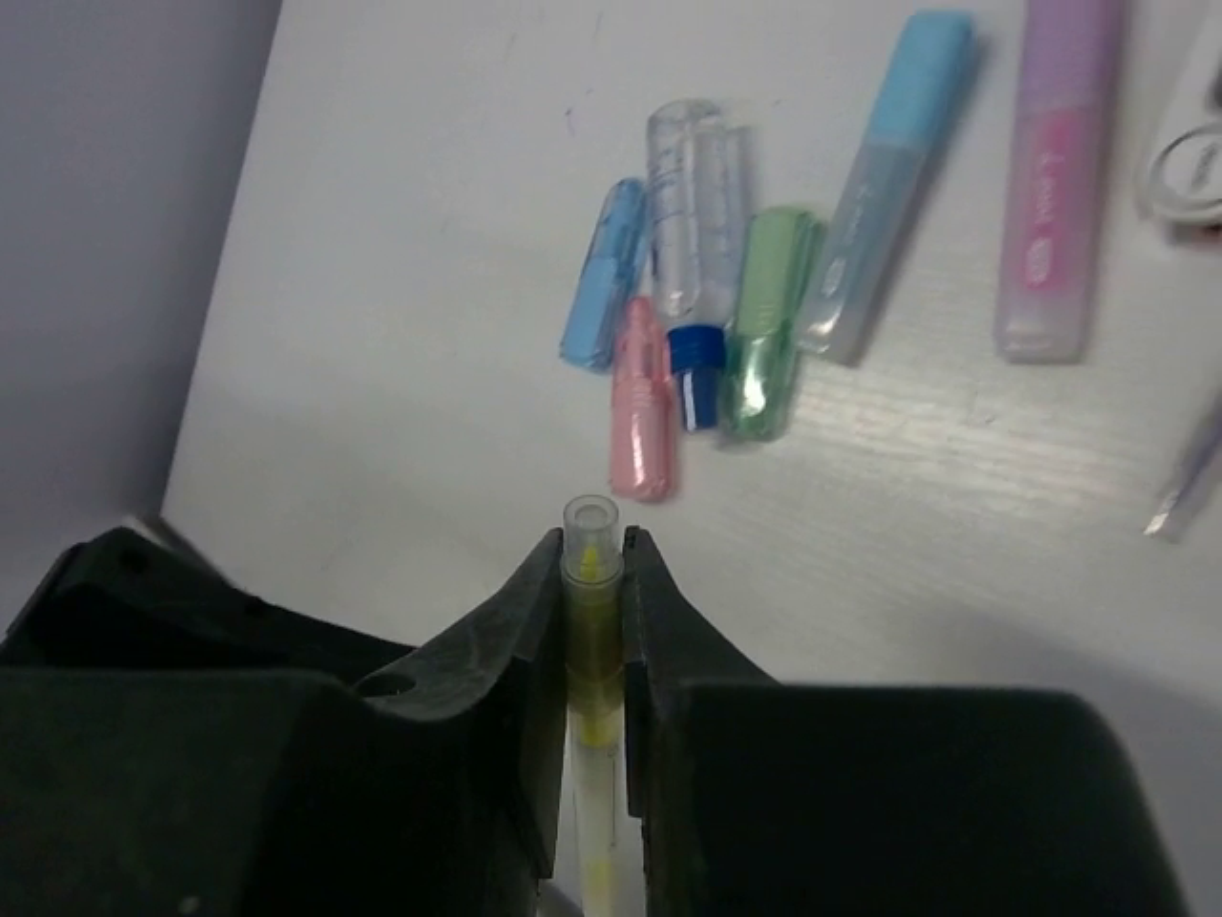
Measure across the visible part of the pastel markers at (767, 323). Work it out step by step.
Actual size ~ 8.7 cm
Opposite edges: (744, 441), (791, 207)
Size in the image = sqrt((791 - 744)**2 + (441 - 207)**2) = 239 px
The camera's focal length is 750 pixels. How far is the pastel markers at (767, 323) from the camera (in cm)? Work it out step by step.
Distance = focal length * actual size / size in the image = 750 * 8.7 / 239 = 27.3 cm
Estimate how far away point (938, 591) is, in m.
0.236
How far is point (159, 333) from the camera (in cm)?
62.9
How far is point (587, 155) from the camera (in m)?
0.357
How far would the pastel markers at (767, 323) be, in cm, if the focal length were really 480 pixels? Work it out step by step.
Distance = focal length * actual size / size in the image = 480 * 8.7 / 239 = 17.5 cm
